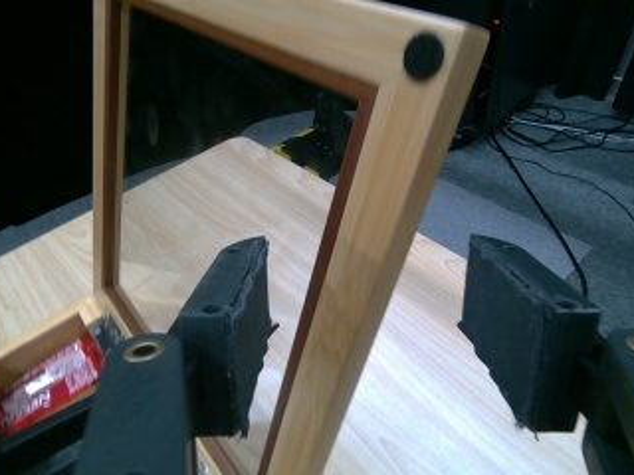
Say how far the spot at pixel (460,135) is from the spot at pixel (462,179).
1: 13.0 in
2: 20.5 in
3: 8.3 in
3
How far into the scene is the spot at pixel (331,295), counting from the camera?
1: 3.3 in
2: 5.1 in
2
Judging by depth only, is the spot at pixel (36,303) nearer to the viewer than the spot at pixel (161,311)?
1: Yes
2: No
2
Could you tell me how far apart the spot at pixel (157,317) and the spot at pixel (561,181) really are?
1: 60.5 in
2: 33.2 in
3: 110.2 in
1
Roughly how far is the spot at pixel (331,295) from the spot at pixel (36,303) in the actual scene?
1: 31.0 in
2: 15.9 in
3: 8.2 in
4: 60.4 in
2
Distance of the spot at pixel (462,179) from the lens?
1: 170.5 in
2: 59.6 in
3: 120.1 in
4: 84.6 in
2
Which is farther out, the spot at pixel (157,317) or the spot at pixel (561,181)?
1: the spot at pixel (157,317)
2: the spot at pixel (561,181)
2
